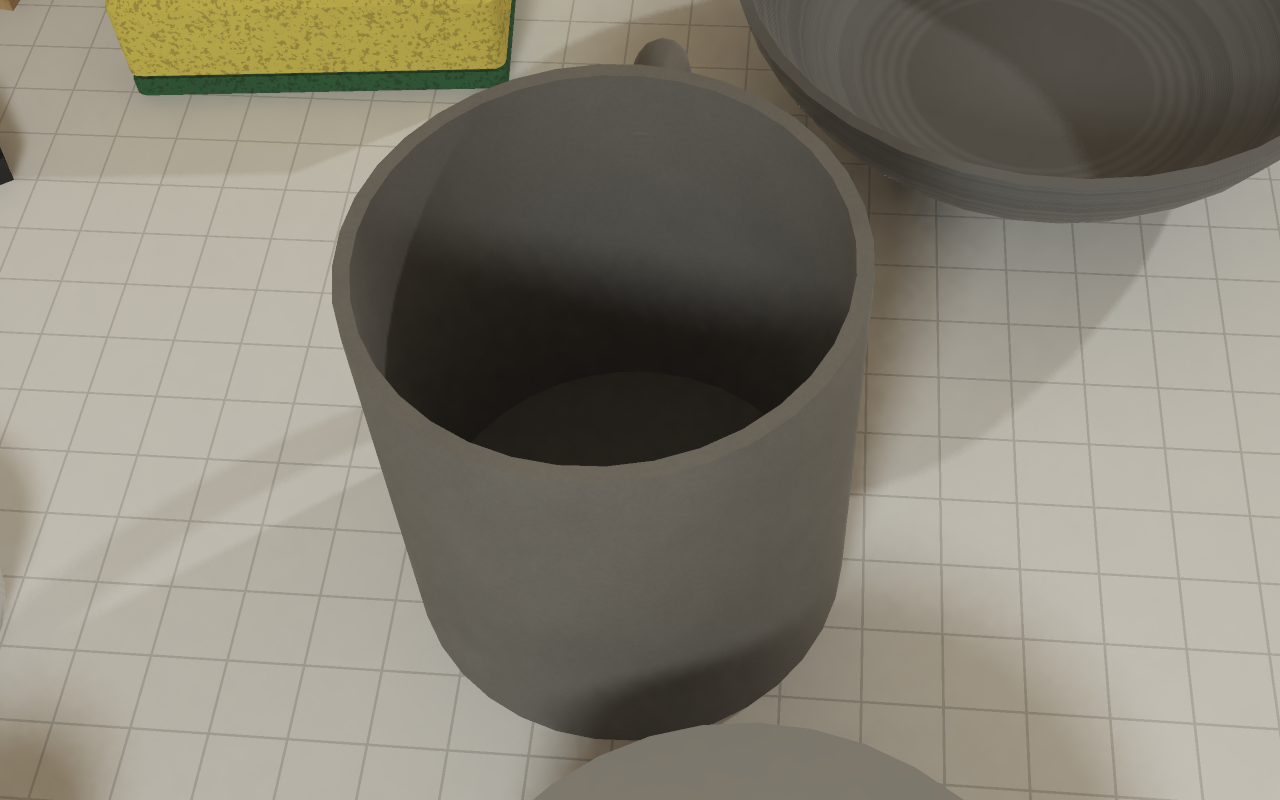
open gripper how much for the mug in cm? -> 8.8 centimeters.
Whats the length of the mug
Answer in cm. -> 13.0 centimeters.
